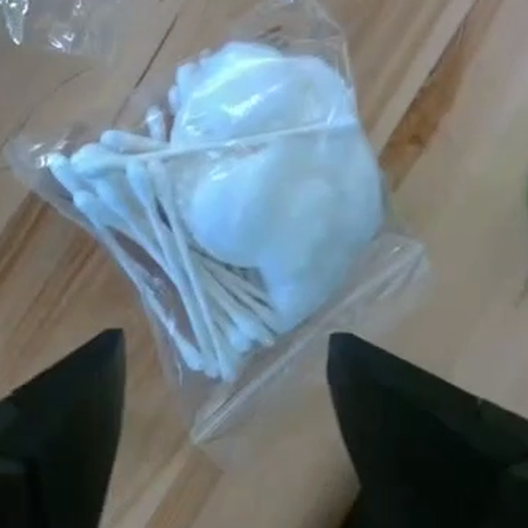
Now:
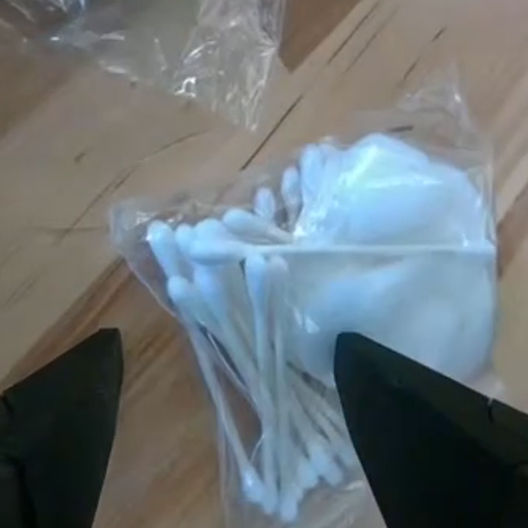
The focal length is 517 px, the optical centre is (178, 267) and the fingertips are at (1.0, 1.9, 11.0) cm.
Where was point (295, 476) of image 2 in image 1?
[227, 342]
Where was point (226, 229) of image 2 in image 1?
[103, 148]
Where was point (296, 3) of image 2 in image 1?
out of view
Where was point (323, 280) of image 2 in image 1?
[201, 174]
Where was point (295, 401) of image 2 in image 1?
[209, 279]
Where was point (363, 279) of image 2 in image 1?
[236, 168]
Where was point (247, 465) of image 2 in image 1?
[181, 338]
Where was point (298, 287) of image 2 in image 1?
[179, 183]
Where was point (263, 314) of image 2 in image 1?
[153, 210]
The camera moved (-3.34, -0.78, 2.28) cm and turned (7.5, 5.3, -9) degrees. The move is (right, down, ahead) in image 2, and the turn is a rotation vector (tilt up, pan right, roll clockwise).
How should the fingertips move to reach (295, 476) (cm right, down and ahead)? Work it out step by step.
Match in image 1: (227, 342)
Lens distortion: small
Without the rotation = (227, 342) rotated by (-7.5, -5.3, 9) degrees = (162, 415)
Parallax in x = 162 − 295 = -133 px
Pixels from centre = 162 − 178 = -16 px
Depth = (focal length × move right − pixels from centre × move ahead) ÷ parallax = (517 × (-3.34) − (-16) × 2.28) ÷ (-133) = (-1726.78 − (-36.48)) ÷ (-133) = -1690.3 ÷ (-133) = 12.7 cm
Right of the camera = (x − centre x) × depth ÷ focal length = (295 − 178) × 12.7 ÷ 517 = 2.9 cm
Down from the camera = (y − centre y) × depth ÷ focal length = (476 − 267) × 12.7 ÷ 517 = 5.1 cm
Offset = (right, down, depth) − fingertips = (2.9, 5.1, 12.7) − (1.0, 1.9, 11.0) = (1.9, 3.2, 1.7) cm
Would closing now pinch that exact spot? no
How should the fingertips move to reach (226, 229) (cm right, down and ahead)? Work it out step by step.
Match in image 1: (103, 148)
Lens distortion: small
Without the rotation = (103, 148) rotated by (-7.5, -5.3, 9) degrees = (70, 202)
Parallax in x = 70 − 226 = -156 px
Pixels from centre = 70 − 178 = -108 px
Depth = (focal length × move right − pixels from centre × move ahead) ÷ parallax = (517 × (-3.34) − (-108) × 2.28) ÷ (-156) = (-1726.78 − (-246.24)) ÷ (-156) = -1480.54 ÷ (-156) = 9.5 cm
Right of the camera = (x − centre x) × depth ÷ focal length = (226 − 178) × 9.5 ÷ 517 = 0.9 cm
Down from the camera = (y − centre y) × depth ÷ focal length = (229 − 267) × 9.5 ÷ 517 = -0.7 cm
Offset = (right, down, depth) − fingertips = (0.9, -0.7, 9.5) − (1.0, 1.9, 11.0) = (-0.1, -2.6, -1.5) cm
Would closing now pinch that exact spot? no
